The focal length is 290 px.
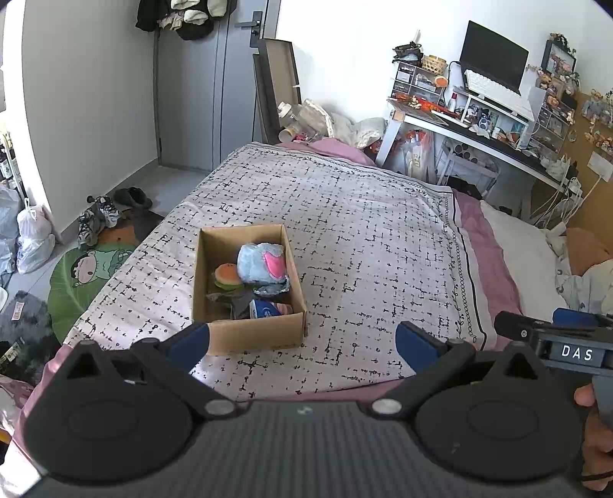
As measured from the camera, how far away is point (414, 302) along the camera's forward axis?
511mm

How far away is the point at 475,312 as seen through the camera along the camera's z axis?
51.3 cm

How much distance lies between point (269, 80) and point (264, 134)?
225mm

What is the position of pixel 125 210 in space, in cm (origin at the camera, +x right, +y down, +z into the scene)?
(-93.0, -23.6, 127.2)

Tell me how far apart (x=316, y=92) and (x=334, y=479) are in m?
1.48

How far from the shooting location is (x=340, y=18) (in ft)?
3.18

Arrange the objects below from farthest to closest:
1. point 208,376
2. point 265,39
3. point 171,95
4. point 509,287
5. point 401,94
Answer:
point 171,95
point 401,94
point 265,39
point 509,287
point 208,376

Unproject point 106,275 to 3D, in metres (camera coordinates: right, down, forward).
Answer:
(-0.823, 0.084, 0.985)

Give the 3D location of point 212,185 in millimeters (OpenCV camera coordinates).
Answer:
(-244, -189, 728)

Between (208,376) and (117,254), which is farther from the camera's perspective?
(117,254)

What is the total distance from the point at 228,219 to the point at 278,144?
522mm

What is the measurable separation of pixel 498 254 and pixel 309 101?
0.86m

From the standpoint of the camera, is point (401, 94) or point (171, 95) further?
point (171, 95)

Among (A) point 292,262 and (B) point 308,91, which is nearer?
(A) point 292,262

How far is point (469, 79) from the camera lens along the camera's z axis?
846 millimetres

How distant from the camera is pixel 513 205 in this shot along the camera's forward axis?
126.0 cm

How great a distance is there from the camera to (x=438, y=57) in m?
0.94

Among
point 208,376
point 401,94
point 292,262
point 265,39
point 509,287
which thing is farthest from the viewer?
point 401,94

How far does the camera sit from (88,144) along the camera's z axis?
3.470 feet

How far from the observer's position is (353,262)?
568mm

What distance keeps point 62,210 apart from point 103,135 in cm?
44.9

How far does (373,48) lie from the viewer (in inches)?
40.37

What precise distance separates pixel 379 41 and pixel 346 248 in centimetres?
107.0
